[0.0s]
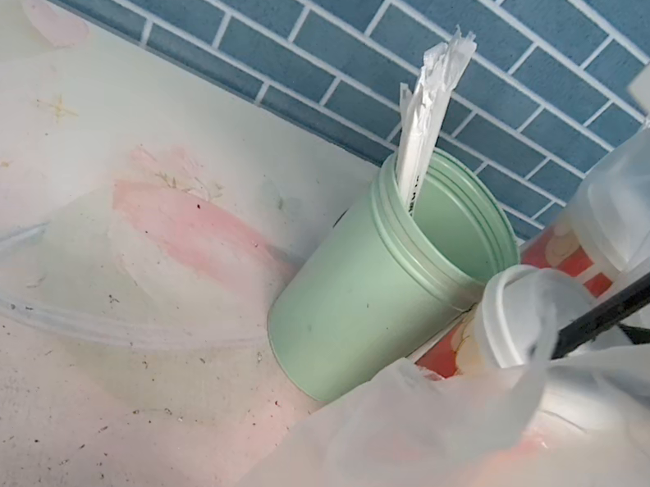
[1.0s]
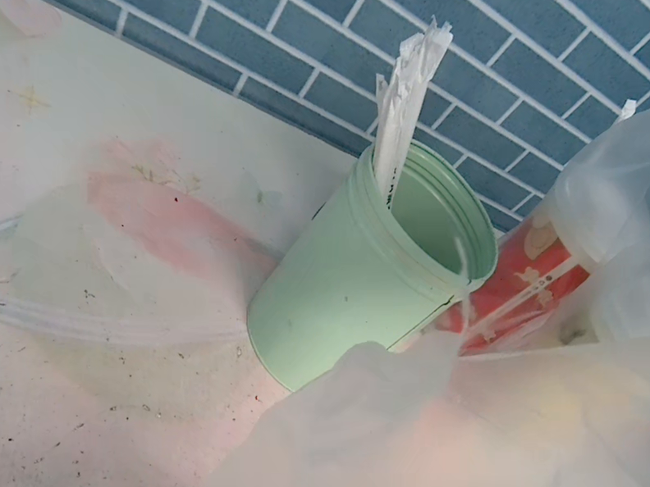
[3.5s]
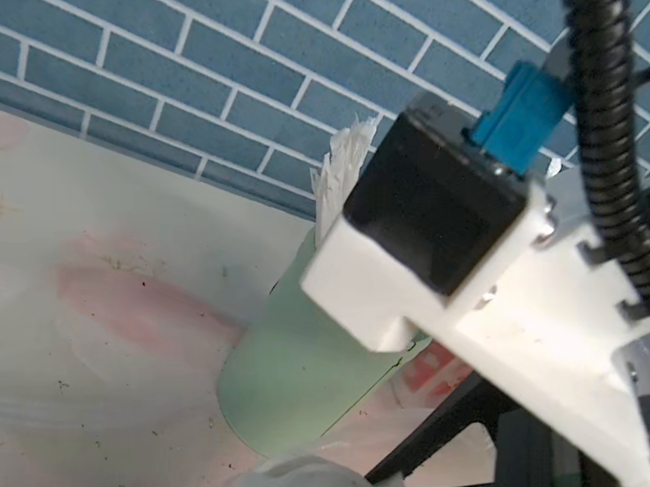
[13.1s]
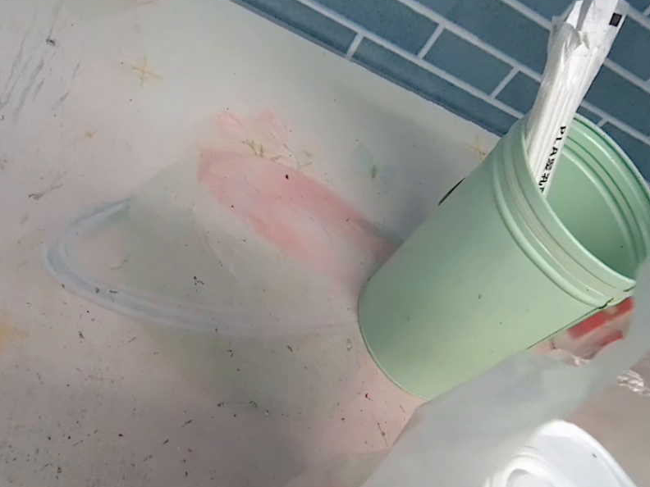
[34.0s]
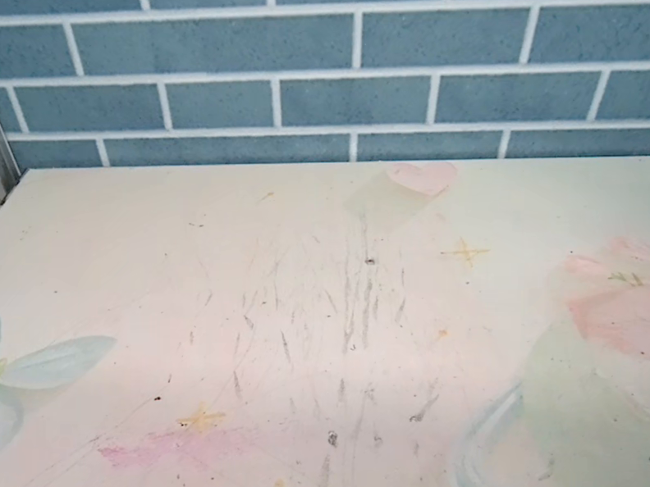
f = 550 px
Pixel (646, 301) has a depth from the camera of 318 millimeters.
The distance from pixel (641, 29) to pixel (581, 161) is 85 millimeters.
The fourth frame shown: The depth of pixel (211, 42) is 471 millimeters.
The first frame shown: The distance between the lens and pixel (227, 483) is 333 millimeters.
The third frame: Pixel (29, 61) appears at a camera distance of 520 millimeters.
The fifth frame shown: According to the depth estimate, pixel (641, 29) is 432 millimeters from the camera.
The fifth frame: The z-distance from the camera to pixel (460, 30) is 425 millimeters.
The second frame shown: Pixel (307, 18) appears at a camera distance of 582 millimeters.
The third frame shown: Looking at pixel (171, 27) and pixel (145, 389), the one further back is pixel (171, 27).
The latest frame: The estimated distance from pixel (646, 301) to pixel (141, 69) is 361 millimeters.
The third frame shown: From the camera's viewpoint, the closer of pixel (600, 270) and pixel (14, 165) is pixel (600, 270).
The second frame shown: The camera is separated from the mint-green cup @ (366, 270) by 327 millimeters.
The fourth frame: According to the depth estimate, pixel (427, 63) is 603 millimeters from the camera.
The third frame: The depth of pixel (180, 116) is 592 millimeters.
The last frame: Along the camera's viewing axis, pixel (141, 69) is 426 millimeters out.
